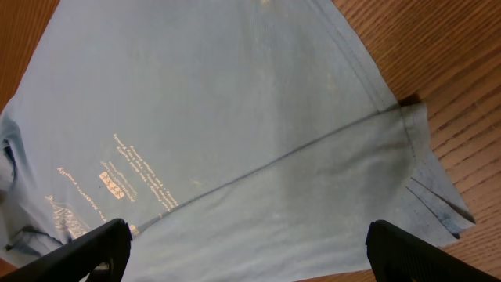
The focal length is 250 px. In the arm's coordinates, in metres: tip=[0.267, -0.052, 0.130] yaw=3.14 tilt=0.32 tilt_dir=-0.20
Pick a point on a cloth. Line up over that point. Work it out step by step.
Cloth: at (206, 122)
Going straight down, the gripper lands at: (299, 125)
Error right in the image ≈ -0.090 m
Error up in the image ≈ -0.007 m
Image right, in the arm's axes = (cos(yaw), sin(yaw)) = (cos(3.14), sin(3.14)) = (-1.000, 0.002)
Image up, in the arm's axes = (-sin(yaw), cos(yaw)) = (-0.002, -1.000)
Move = error right × image right + error up × image up = -0.090 × (-1.000, 0.002) + (-0.007) × (-0.002, -1.000) = (0.090, 0.007) m
Goal = tip + move = (0.267, -0.052) + (0.090, 0.007) = (0.357, -0.045) m
Length of the move = √(0.090² + 0.007²) = 0.090 m
Lined up before the move (within 0.02 m)? 0.090 ≥ 0.02, so no
